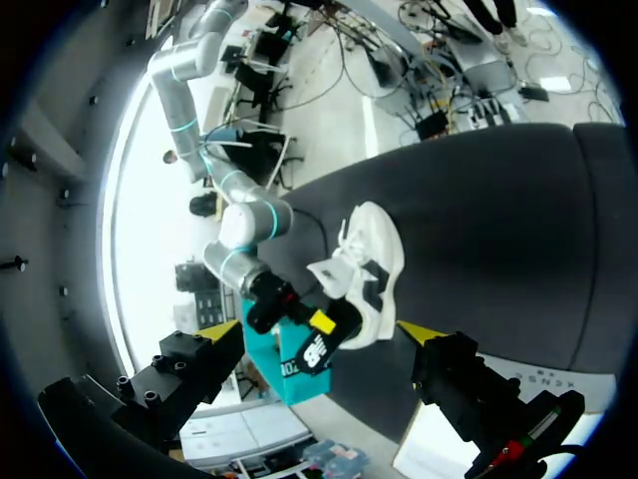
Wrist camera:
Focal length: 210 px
### Work out how far point <268, 299> is from the camera's viewpoint. (Unit: m)
0.369 meters

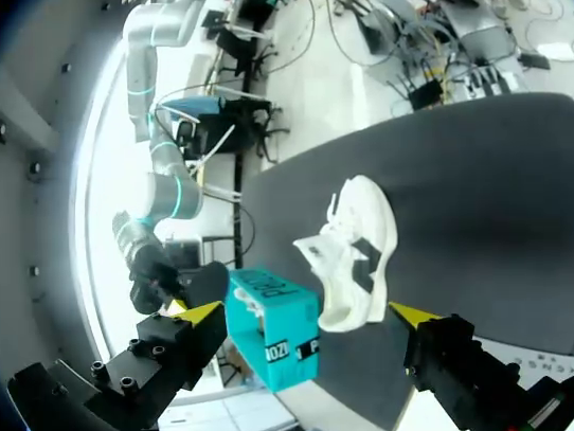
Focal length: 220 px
### Work out how far point <413, 113> is from the camera's viewpoint. (Unit: m)
0.321 meters

